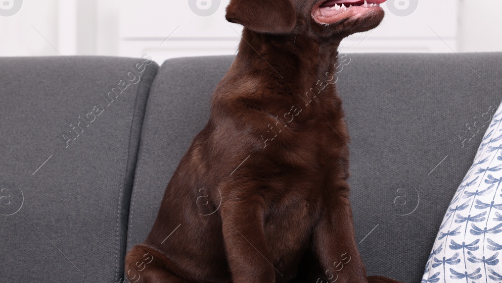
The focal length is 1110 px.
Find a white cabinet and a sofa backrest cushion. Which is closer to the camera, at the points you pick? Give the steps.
White cabinet: at (208, 29), depth ~ 252.3 cm
Sofa backrest cushion: at (385, 135), depth ~ 162.5 cm
Comparison: 162.5 < 252.3
Closer: sofa backrest cushion
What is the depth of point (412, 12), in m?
2.46
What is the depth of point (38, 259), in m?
1.61
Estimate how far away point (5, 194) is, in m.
1.64
